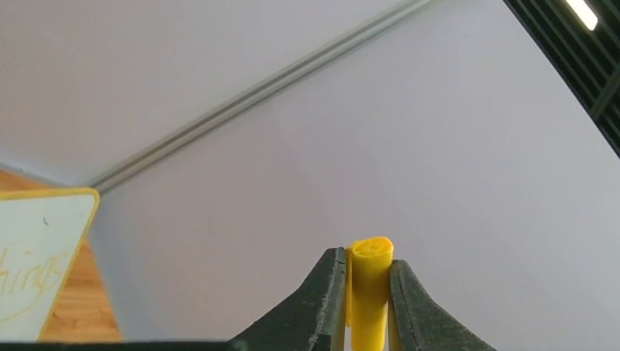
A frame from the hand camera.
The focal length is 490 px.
- additional distance point column 573, row 131 beyond the cap at column 370, row 292 (inches): 26
- additional distance point column 330, row 71 beyond point column 453, row 174 (inches): 5
- additional distance point column 208, row 181 beyond point column 438, row 287 (inches): 8
